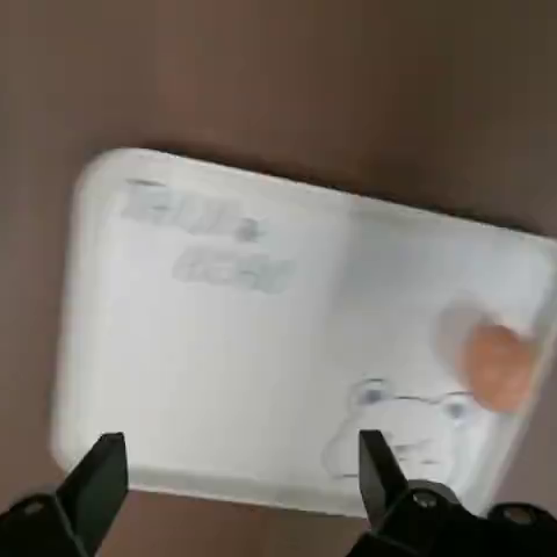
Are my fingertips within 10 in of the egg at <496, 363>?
yes
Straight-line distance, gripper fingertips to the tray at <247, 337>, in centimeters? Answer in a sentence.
The tray at <247, 337> is located 13.6 cm from the end effector's fingertips.
